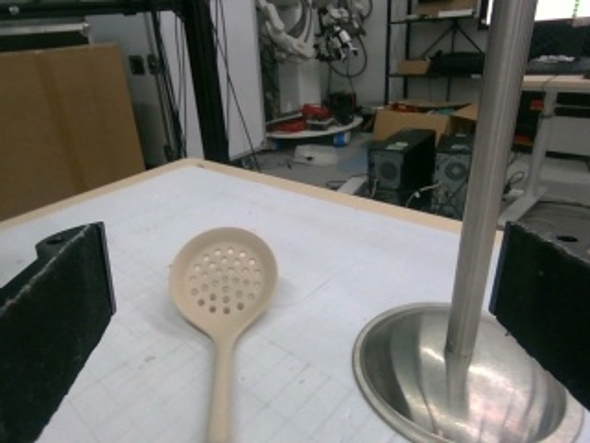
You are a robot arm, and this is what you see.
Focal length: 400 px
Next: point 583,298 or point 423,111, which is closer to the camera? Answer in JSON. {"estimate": "point 583,298"}
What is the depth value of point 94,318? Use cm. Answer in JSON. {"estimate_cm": 8.0}
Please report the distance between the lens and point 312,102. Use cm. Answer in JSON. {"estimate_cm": 317.7}
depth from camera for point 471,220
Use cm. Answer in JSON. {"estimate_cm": 24.8}
